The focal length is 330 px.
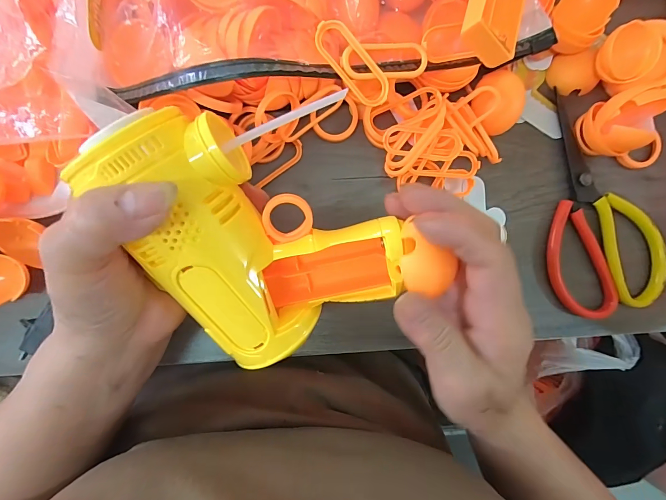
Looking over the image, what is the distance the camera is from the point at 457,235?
142 mm

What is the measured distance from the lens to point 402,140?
24.3 cm

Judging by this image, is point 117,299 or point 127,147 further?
point 117,299

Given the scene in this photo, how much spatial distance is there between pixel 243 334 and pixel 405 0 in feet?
0.807

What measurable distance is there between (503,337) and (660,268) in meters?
0.211

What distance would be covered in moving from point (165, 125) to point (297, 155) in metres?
0.124

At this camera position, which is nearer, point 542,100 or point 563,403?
point 542,100

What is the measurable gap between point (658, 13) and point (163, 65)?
0.381 metres

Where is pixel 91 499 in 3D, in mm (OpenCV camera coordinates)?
(-102, 105, 141)

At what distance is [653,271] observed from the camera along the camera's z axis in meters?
0.264

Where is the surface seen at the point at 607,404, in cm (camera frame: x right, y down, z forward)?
(37.1, 20.9, 45.1)

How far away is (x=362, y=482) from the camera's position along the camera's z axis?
0.527 feet

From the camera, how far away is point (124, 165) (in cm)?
12.4

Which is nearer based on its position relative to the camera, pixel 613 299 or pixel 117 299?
pixel 117 299

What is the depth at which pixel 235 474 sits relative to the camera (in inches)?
6.06

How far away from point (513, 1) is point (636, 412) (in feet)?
1.732

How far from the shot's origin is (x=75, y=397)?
0.553 ft

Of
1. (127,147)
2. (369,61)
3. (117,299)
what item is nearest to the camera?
(127,147)

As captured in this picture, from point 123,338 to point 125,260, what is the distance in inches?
1.55

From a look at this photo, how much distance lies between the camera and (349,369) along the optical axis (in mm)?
270

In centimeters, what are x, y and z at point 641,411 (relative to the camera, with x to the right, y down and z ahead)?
(40.9, 21.4, 44.3)

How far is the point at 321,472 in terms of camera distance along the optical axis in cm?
16.2

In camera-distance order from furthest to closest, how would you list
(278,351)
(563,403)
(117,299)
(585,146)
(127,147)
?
(563,403)
(585,146)
(278,351)
(117,299)
(127,147)
